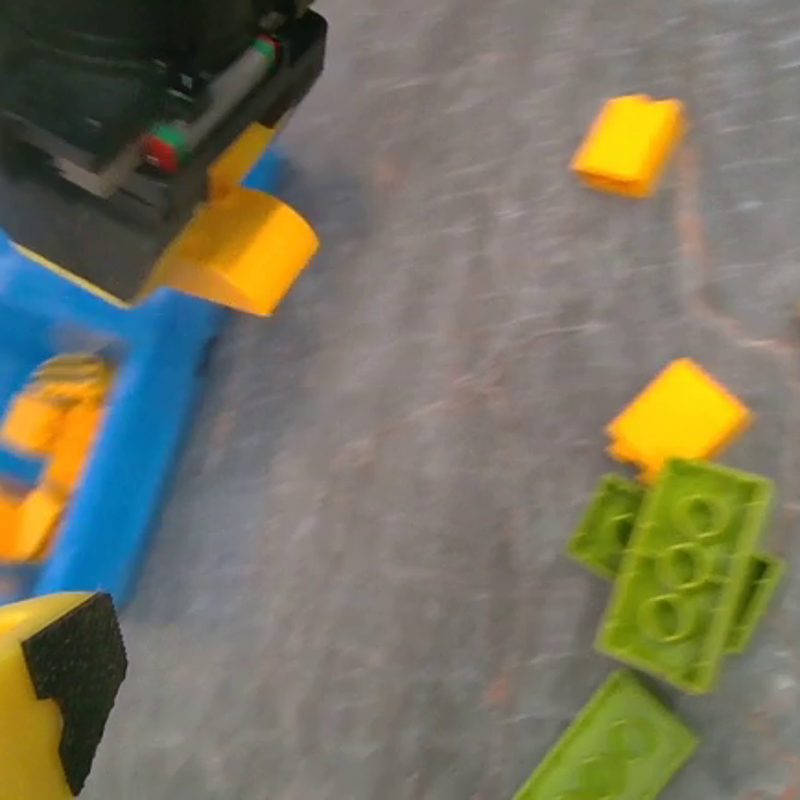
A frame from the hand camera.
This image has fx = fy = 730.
tool tip to the green lego seen at column 703, row 515 along axis: 109 millimeters
sideways offset of the green brick seen at column 601, row 537 from fingertips: 45 millimeters to the right
depth of the green brick seen at column 601, row 537: 253 millimeters
sideways alignment to the green lego seen at column 703, row 515: 70 millimeters to the right
